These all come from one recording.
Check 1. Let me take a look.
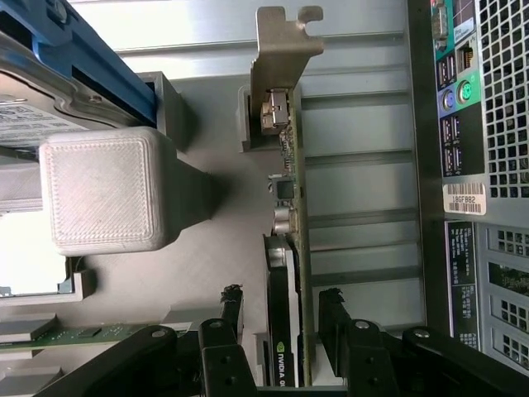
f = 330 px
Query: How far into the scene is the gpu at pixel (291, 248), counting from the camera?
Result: 14.0 centimetres
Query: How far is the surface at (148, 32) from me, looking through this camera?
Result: 21.4 centimetres
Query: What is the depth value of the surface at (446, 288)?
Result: 20.4 centimetres
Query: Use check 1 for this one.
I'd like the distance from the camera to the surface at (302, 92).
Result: 21.5 centimetres
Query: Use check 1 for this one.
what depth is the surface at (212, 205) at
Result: 21.2 centimetres
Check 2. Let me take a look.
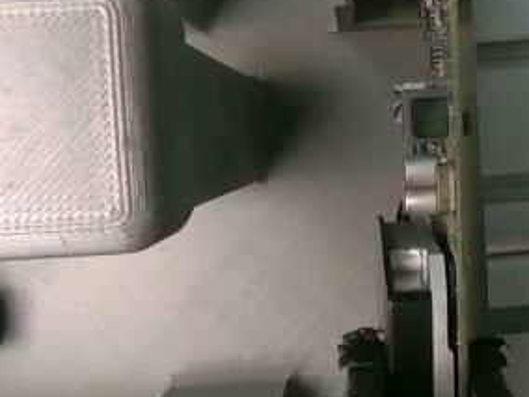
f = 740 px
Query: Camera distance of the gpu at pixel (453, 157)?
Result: 14.2 centimetres
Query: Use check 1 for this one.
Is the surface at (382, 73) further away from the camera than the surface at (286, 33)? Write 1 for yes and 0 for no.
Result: 1
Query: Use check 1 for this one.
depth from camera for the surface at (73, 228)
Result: 7.1 centimetres
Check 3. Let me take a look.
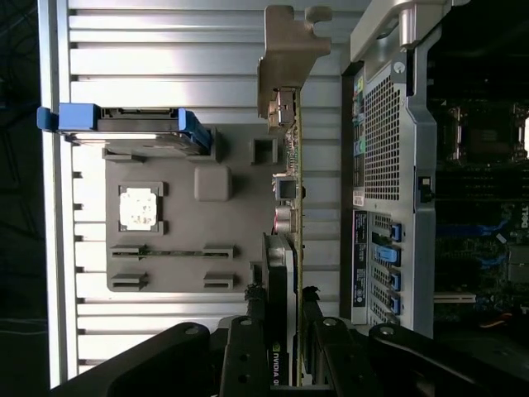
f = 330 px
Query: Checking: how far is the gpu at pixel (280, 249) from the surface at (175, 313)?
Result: 31.5 centimetres
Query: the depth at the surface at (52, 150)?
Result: 39.6 centimetres
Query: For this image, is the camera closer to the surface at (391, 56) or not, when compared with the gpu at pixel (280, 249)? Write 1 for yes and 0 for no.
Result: 0
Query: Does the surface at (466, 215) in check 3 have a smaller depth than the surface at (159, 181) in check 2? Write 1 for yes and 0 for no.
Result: 0
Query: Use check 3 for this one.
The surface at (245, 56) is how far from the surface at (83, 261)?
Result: 32.7 centimetres
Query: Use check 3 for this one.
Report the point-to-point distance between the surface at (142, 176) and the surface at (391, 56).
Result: 29.8 centimetres
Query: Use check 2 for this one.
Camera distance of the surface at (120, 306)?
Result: 22.4 centimetres
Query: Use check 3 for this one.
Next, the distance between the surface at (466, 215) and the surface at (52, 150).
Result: 51.1 centimetres
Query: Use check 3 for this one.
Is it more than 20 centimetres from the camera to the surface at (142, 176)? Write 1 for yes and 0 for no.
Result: 1
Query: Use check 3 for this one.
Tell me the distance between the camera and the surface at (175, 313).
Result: 41.0 centimetres
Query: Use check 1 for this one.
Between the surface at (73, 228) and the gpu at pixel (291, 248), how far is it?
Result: 8.9 centimetres
